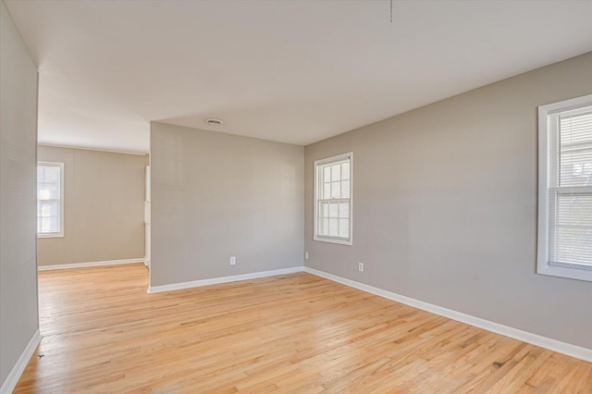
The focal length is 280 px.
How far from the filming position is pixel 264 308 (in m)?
3.46

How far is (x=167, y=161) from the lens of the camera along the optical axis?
427 cm

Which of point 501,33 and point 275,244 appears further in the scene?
point 275,244

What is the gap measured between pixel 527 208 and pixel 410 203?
4.02 feet

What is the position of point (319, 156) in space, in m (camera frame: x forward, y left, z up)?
(5.26, -0.44, 0.75)

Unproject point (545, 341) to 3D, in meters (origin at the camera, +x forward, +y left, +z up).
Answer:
(2.44, -2.15, -1.25)

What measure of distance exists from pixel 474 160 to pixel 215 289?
12.5 feet

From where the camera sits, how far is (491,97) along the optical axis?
112 inches

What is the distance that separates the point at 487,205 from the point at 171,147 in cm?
417

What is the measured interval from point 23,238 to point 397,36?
319cm

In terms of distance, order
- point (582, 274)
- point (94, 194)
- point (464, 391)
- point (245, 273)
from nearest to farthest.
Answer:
1. point (464, 391)
2. point (582, 274)
3. point (245, 273)
4. point (94, 194)

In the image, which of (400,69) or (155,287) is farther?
(155,287)

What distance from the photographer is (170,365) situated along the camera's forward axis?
219cm

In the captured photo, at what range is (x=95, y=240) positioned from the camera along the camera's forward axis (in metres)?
6.04

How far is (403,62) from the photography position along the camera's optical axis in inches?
96.1

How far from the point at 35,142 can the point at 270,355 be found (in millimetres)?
2725

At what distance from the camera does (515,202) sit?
2.66 m

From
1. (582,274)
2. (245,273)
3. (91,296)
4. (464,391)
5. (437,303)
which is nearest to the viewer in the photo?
(464,391)

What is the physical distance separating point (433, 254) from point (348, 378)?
75.2 inches

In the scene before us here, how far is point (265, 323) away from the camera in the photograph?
301 cm

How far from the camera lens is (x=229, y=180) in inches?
189

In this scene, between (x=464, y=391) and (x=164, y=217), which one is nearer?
(x=464, y=391)

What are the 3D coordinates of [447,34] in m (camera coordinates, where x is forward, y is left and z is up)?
(2.05, -1.09, 1.17)
